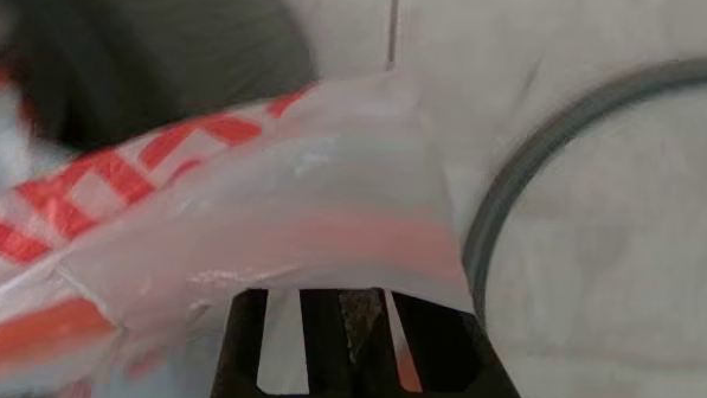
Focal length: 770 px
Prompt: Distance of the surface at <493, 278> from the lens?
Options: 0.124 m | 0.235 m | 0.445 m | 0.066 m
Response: 0.445 m

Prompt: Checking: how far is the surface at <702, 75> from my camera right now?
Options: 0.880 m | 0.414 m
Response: 0.414 m

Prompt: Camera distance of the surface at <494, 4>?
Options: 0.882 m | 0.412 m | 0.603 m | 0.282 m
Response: 0.412 m

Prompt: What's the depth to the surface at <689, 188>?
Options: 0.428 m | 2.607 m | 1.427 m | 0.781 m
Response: 0.428 m

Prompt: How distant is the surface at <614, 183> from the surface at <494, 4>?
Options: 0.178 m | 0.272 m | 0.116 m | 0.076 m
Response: 0.116 m

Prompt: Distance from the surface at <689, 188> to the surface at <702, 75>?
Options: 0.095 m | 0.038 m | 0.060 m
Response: 0.060 m

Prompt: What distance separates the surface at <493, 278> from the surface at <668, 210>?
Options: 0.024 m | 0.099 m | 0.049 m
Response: 0.099 m

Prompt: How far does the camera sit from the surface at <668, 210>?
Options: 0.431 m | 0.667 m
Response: 0.431 m

